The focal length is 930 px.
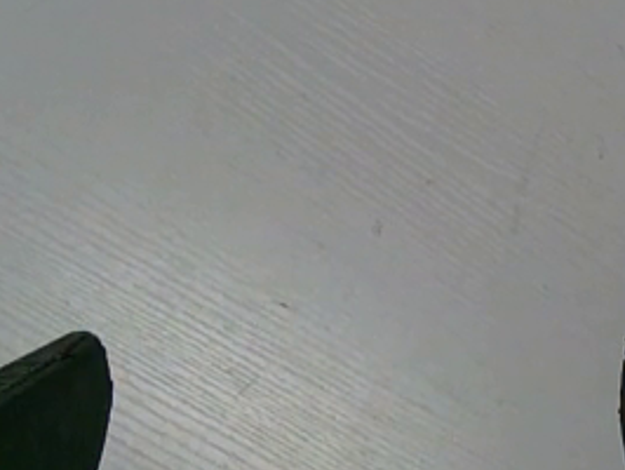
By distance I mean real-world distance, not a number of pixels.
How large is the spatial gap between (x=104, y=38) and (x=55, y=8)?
0.021 m

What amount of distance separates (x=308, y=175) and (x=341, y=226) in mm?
25

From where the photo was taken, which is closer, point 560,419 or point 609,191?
point 560,419

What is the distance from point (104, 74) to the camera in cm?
36.3

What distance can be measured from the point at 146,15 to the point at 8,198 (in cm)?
9.2

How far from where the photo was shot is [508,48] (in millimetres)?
422

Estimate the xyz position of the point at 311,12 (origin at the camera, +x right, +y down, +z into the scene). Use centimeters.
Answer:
(0.0, -9.4, 39.7)

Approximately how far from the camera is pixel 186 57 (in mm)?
375

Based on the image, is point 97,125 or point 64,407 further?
point 97,125

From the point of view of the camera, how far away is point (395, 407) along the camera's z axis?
359 mm

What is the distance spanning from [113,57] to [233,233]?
0.271 ft

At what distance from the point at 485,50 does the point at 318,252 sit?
0.129 metres

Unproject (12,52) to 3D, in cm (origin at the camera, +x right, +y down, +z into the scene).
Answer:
(-11.1, -6.8, 35.5)

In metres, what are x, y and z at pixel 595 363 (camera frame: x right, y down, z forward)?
(0.123, 0.055, 0.390)

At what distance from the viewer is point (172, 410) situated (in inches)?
13.21

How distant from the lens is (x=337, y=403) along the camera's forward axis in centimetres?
35.3

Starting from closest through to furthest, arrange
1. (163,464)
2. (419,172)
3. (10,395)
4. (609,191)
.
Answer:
(10,395), (163,464), (419,172), (609,191)

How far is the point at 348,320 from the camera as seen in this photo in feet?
1.192

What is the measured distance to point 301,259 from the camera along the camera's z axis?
365mm

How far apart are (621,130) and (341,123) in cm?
14.1

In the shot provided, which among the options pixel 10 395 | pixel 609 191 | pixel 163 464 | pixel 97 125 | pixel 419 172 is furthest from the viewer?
pixel 609 191

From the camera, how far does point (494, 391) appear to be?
0.373 meters

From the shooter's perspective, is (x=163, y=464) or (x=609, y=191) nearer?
(x=163, y=464)
